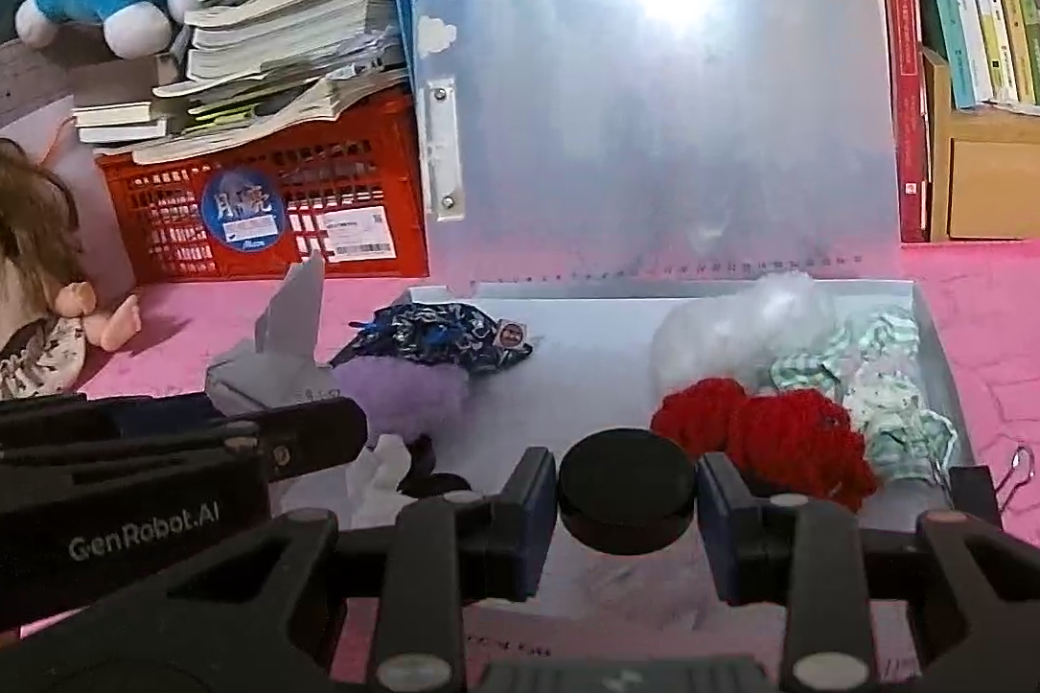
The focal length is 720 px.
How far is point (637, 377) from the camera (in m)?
0.36
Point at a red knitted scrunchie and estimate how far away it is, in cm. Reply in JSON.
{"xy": [768, 429], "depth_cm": 24.6}
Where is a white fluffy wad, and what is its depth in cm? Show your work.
Position in the image: (739, 329)
Opposite edges: (650, 369), (836, 311)
Span in pixels = √((836 - 650)² + (369 - 311)²) = 195 px
Actual span ≈ 8.7 cm
Distance = focal length · actual span / span in pixels = 720 · 8.7 / 195 = 32.1 cm
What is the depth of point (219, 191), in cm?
56.1
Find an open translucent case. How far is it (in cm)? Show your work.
Position in the image: (672, 108)
Opposite edges: (427, 230), (897, 209)
Span in pixels = √((897 - 427)² + (230 - 209)²) = 470 px
Actual span ≈ 31.5 cm
Distance = focal length · actual span / span in pixels = 720 · 31.5 / 470 = 48.3 cm
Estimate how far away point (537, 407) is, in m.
0.35
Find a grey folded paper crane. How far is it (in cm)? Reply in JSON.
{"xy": [279, 348], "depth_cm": 18.7}
